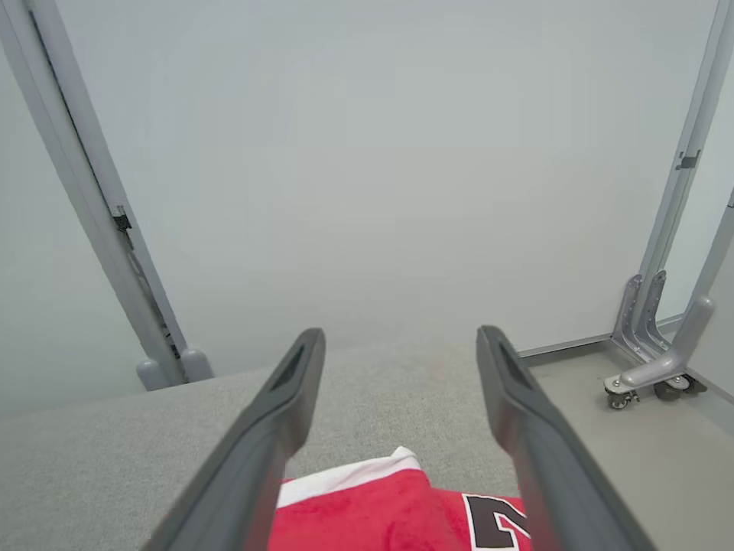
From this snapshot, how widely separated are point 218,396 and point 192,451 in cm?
7.0

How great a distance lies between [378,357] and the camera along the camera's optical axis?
407mm

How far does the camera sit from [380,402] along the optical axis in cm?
34.1

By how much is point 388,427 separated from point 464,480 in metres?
0.077

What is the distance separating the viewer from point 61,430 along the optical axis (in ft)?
1.147

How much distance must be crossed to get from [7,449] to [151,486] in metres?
0.168

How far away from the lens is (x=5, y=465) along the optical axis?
31.4 centimetres

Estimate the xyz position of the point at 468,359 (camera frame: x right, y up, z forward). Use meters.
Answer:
(0.109, -0.090, 0.395)

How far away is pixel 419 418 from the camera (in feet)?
1.048

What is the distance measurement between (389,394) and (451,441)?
7.6 centimetres

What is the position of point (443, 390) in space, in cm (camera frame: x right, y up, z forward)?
(7.3, -11.0, 35.0)

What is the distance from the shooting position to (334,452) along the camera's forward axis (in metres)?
0.292

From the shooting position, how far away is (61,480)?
11.51 inches

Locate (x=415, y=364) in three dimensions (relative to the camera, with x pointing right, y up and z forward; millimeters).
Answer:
(51, -95, 392)

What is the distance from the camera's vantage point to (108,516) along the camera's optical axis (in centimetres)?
26.0

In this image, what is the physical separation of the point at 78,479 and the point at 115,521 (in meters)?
0.064

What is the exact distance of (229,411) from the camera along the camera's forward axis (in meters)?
0.348

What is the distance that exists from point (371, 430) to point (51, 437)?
29.2 centimetres
